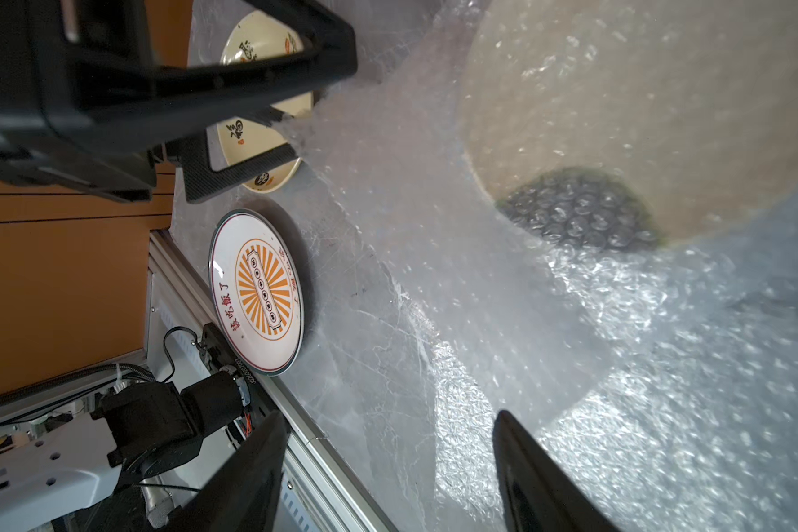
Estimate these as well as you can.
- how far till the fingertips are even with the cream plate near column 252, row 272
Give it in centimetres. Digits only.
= 25.3
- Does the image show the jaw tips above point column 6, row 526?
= yes
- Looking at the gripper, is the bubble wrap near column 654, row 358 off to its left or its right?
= right
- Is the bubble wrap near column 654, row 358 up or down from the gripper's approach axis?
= down
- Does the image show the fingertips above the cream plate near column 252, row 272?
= no
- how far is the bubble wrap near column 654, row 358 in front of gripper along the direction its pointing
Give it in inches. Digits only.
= 2.5
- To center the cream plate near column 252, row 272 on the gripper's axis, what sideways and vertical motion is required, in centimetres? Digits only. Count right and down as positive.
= (-16.7, 8.9)
